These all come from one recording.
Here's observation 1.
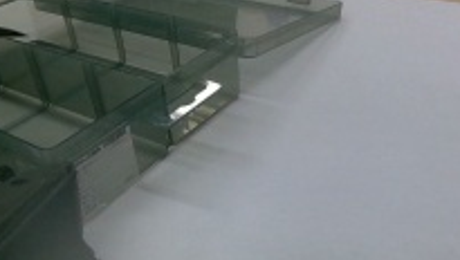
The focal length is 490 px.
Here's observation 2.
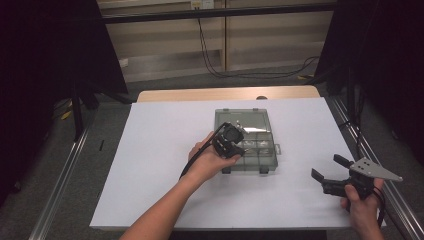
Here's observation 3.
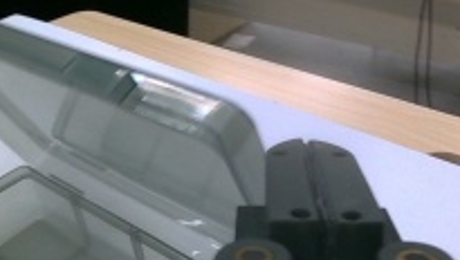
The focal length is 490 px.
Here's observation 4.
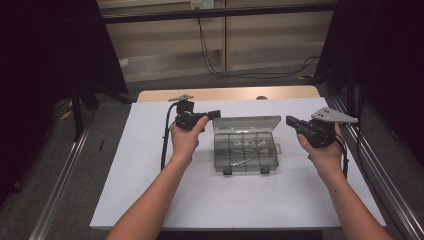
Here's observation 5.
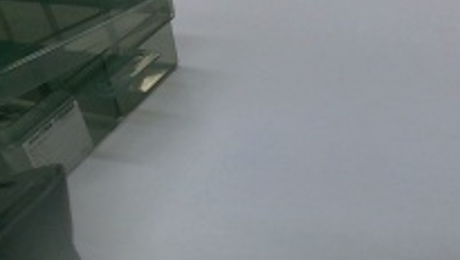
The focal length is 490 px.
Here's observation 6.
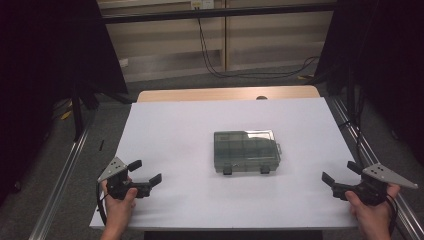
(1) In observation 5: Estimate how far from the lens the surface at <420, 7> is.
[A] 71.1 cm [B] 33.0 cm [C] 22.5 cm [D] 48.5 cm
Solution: [B]
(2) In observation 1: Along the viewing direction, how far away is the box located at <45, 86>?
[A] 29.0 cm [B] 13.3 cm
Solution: [A]
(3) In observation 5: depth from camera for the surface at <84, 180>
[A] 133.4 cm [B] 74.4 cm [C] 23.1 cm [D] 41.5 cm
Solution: [C]
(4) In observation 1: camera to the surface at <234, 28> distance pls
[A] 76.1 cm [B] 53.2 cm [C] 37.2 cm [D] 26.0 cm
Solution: [C]
